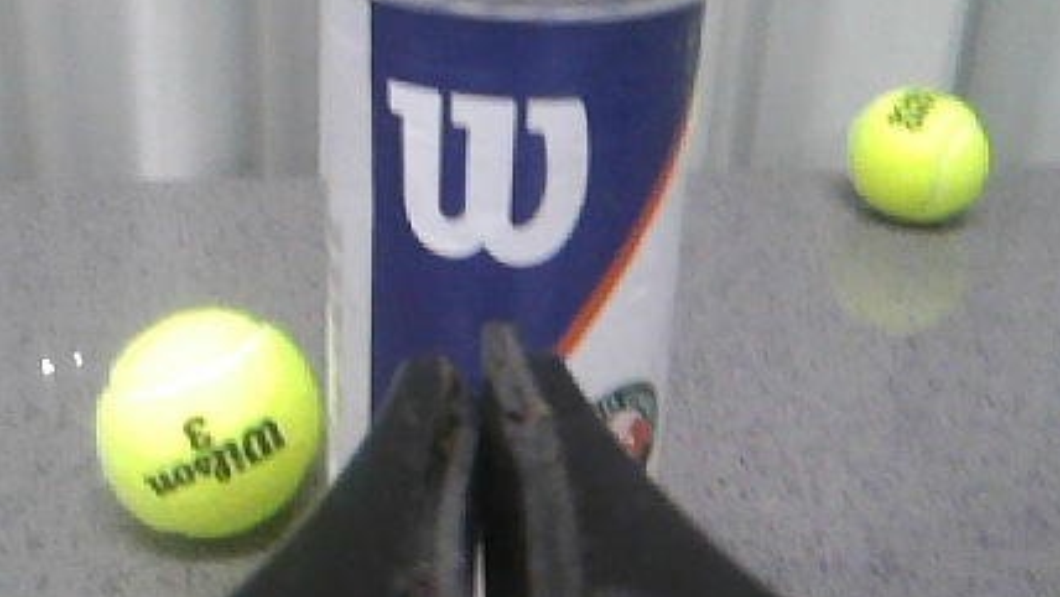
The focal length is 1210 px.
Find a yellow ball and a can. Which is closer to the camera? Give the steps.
Yellow ball: at (211, 424), depth ≈ 35.6 cm
Can: at (508, 53), depth ≈ 20.1 cm
Comparison: 20.1 < 35.6
Closer: can
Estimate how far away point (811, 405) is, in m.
0.47
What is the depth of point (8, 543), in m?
0.38
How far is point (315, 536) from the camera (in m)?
0.09
